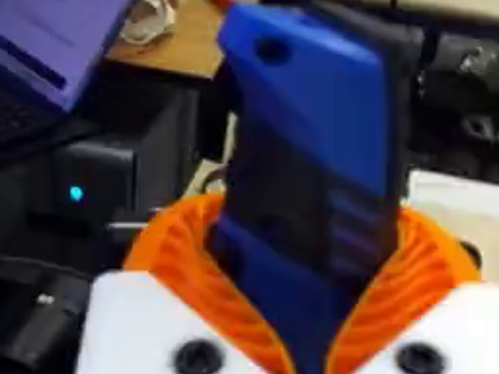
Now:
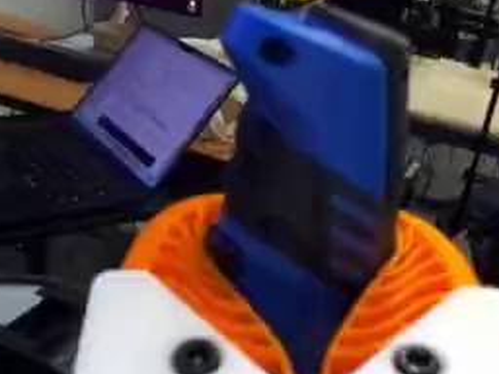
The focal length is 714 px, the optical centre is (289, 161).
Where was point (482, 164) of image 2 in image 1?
[390, 30]
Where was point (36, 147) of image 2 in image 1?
out of view
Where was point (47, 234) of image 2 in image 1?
out of view
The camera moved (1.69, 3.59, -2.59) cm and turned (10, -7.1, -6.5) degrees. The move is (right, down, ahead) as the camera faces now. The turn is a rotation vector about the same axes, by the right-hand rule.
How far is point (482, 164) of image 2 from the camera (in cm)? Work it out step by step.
Same point in image 1: (390, 30)
Lens distortion: small
With the camera's turn undone = (390, 30) rotated by (-10, 7.1, 6.5) degrees = (487, 172)
Shift in y = 172 - 164 = 8 px, too small to triangulate
Depth by eye ≈ 348.1 cm
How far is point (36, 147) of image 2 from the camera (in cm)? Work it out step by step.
Same point in image 1: out of view, so can't triangulate
Depth by eye ≈ 101.5 cm
